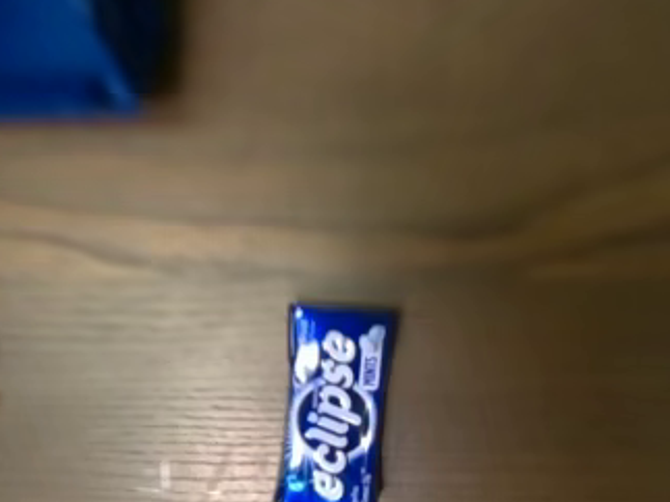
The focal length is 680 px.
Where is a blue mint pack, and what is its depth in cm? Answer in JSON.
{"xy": [341, 337], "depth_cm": 24.8}
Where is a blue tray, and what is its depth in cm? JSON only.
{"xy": [57, 65], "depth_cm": 27.0}
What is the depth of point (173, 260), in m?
0.28
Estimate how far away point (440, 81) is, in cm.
26.2
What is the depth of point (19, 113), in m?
0.25
